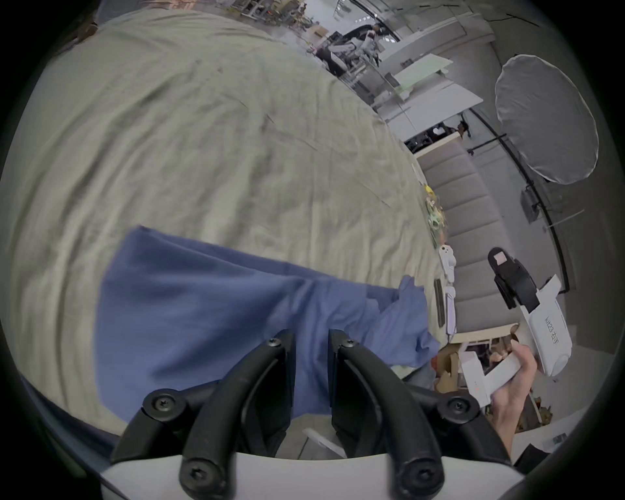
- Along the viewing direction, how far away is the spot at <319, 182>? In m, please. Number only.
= 0.250
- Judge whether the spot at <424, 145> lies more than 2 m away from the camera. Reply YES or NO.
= YES.
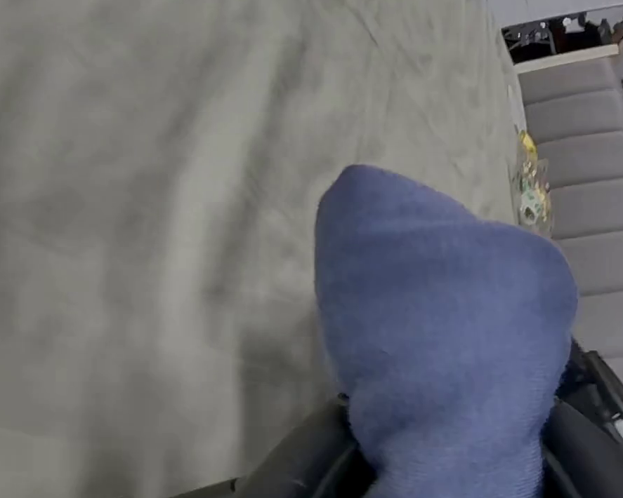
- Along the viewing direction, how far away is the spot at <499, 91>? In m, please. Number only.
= 0.759
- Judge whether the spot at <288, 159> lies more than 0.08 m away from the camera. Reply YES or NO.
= YES.
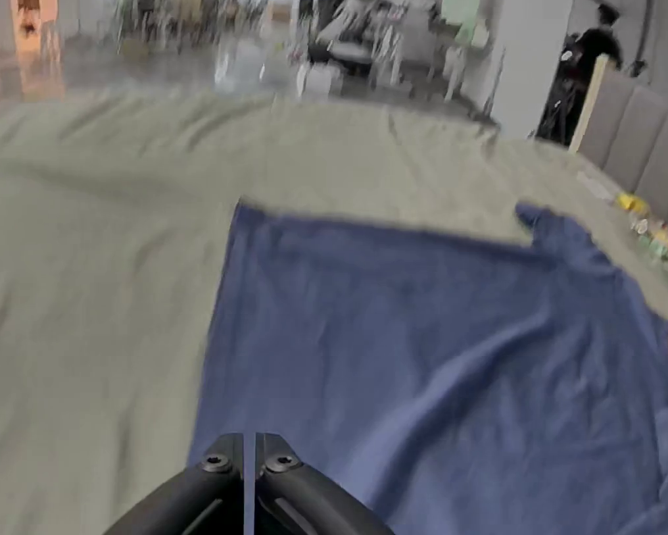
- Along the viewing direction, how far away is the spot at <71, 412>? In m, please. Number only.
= 0.208
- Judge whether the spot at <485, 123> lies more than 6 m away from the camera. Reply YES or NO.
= NO.
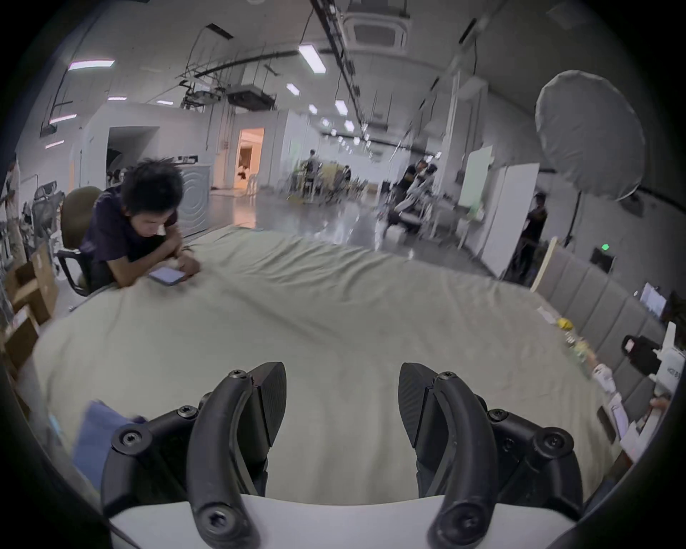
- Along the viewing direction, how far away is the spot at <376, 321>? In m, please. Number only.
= 0.509
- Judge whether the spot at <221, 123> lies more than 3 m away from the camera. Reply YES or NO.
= YES.
